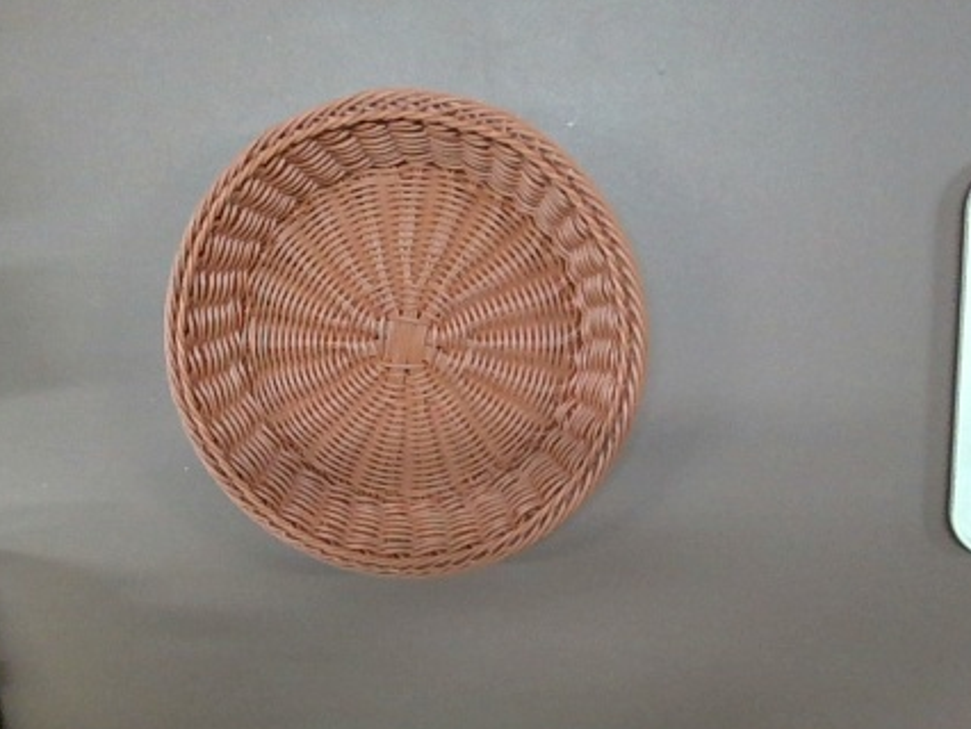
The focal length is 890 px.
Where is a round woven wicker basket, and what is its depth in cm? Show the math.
Location: (406, 320)
Opposite edges: (405, 92), (405, 572)
Apparent size = 572 - 92 = 480 px
True size ≈ 28.9 cm
Distance from the camera = focal length × true size / apparent size = 890 × 28.9 / 480 = 53.6 cm
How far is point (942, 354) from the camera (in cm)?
57.7
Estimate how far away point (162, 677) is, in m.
0.654
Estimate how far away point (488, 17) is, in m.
0.538
